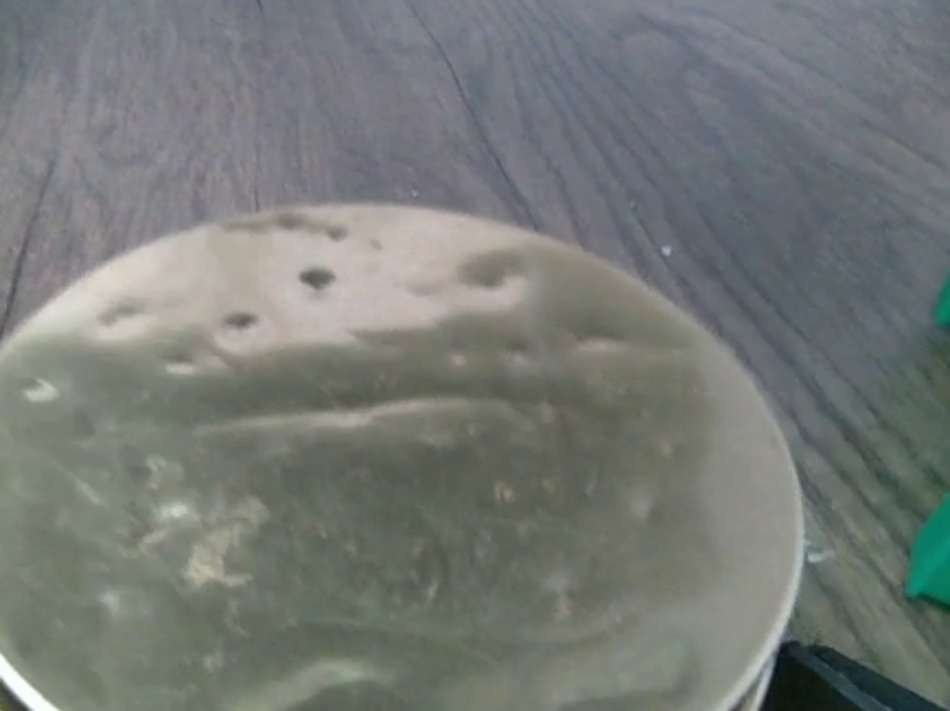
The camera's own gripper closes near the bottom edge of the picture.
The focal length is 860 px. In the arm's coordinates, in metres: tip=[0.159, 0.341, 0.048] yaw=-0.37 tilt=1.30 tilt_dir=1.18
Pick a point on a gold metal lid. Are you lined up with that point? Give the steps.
Gold metal lid: pixel (371, 528)
Going straight down, the gripper lands at: (377, 699)
Error right in the picture ≈ -0.002 m
Error up in the picture ≈ -0.002 m
Picture right, in the arm's axes = (cos(yaw), sin(yaw)) = (cos(-0.37), sin(-0.37)) = (0.932, -0.362)
Picture up, in the arm's axes = (-sin(yaw), cos(yaw)) = (0.362, 0.932)
Move = error right * picture right + error up * picture up = -0.002 * (0.932, -0.362) + (-0.002) * (0.362, 0.932) = (-0.003, -0.001) m
Goal = tip + move = (0.159, 0.341) + (-0.003, -0.001) = (0.156, 0.340) m
Distance to move = sqrt((-0.003)^2 + (-0.001)^2) = 0.003 m
Lined up (within 0.02 m)? 0.003 < 0.02, so yes
